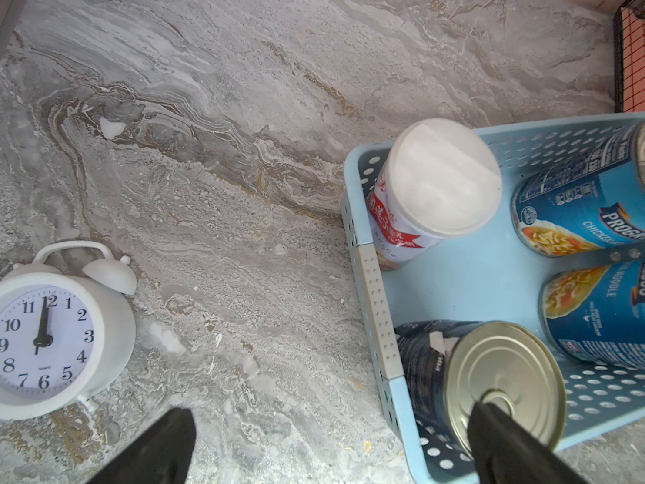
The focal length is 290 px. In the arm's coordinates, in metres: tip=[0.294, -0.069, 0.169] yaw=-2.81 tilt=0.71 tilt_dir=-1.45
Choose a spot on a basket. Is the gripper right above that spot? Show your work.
Basket: at (476, 278)
Where the gripper would land: (300, 354)
Offset right in the image ≈ 0.169 m
Offset up in the image ≈ 0.062 m
Image right, in the arm's axes = (cos(yaw), sin(yaw)) = (cos(-2.81), sin(-2.81)) = (-0.946, -0.326)
Image up, in the arm's axes = (-sin(yaw), cos(yaw)) = (0.326, -0.946)
Move = offset right × image right + offset up × image up = 0.169 × (-0.946, -0.326) + 0.062 × (0.326, -0.946) = (-0.140, -0.114) m
Target = tip + move = (0.294, -0.069) + (-0.140, -0.114) = (0.154, -0.183) m
Distance to move = √((-0.140)² + (-0.114)²) = 0.181 m
Lined up (within 0.02 m)? 0.181 ≥ 0.02, so no
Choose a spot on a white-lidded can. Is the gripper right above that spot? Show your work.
White-lidded can: at (436, 191)
Where the gripper would land: (300, 354)
Offset right in the image ≈ 0.063 m
Offset up in the image ≈ 0.090 m
Image right, in the arm's axes = (cos(yaw), sin(yaw)) = (cos(-2.81), sin(-2.81)) = (-0.946, -0.326)
Image up, in the arm's axes = (-sin(yaw), cos(yaw)) = (0.326, -0.946)
Move = offset right × image right + offset up × image up = 0.063 × (-0.946, -0.326) + 0.090 × (0.326, -0.946) = (-0.030, -0.106) m
Target = tip + move = (0.294, -0.069) + (-0.030, -0.106) = (0.264, -0.175) m
Distance to move = √((-0.030)² + (-0.106)²) = 0.110 m
Lined up (within 0.02 m)? 0.110 ≥ 0.02, so no
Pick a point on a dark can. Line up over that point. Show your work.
Dark can: at (468, 361)
Where the gripper would land: (300, 354)
Offset right in the image ≈ 0.083 m
Offset up in the image ≈ 0.006 m, after correcting for the viewing angle (in raw pixels, the point is below the landing spot)
Image right, in the arm's axes = (cos(yaw), sin(yaw)) = (cos(-2.81), sin(-2.81)) = (-0.946, -0.326)
Image up, in the arm's axes = (-sin(yaw), cos(yaw)) = (0.326, -0.946)
Move = offset right × image right + offset up × image up = 0.083 × (-0.946, -0.326) + 0.006 × (0.326, -0.946) = (-0.077, -0.033) m
Target = tip + move = (0.294, -0.069) + (-0.077, -0.033) = (0.217, -0.102) m
Distance to move = √((-0.077)² + (-0.033)²) = 0.084 m
Lined up before the move (within 0.02 m)? 0.084 ≥ 0.02, so no
